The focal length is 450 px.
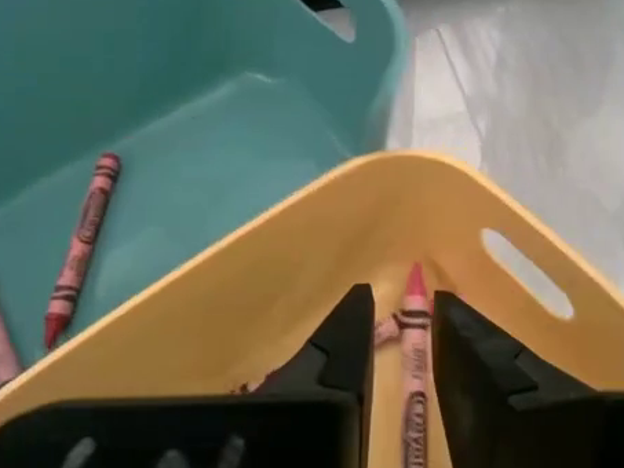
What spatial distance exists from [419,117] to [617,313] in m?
0.150

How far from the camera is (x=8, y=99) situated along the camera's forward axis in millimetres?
197

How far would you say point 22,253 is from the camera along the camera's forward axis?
207 millimetres

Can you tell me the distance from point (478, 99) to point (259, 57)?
0.369ft

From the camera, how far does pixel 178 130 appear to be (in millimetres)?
227

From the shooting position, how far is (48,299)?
19.4cm

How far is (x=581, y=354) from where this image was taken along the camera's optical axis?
0.110 meters

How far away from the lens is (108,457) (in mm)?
37

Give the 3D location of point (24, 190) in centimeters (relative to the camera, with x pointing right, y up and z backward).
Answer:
(-13.3, 2.0, -22.1)

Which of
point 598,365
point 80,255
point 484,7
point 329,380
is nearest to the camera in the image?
point 329,380

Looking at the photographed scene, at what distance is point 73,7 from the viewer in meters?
0.188

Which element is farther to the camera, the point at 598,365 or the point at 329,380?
the point at 598,365

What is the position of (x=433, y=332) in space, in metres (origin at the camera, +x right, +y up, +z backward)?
(0.025, -0.020, -0.088)

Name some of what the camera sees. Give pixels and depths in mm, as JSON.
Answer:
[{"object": "yellow tray", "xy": [577, 282], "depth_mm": 102}, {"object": "pink crayon", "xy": [413, 364], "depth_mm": 145}]

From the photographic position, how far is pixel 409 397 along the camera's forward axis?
5.59 inches

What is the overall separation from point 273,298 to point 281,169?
0.244ft

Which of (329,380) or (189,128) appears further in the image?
(189,128)

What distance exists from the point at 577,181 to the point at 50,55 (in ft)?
0.755
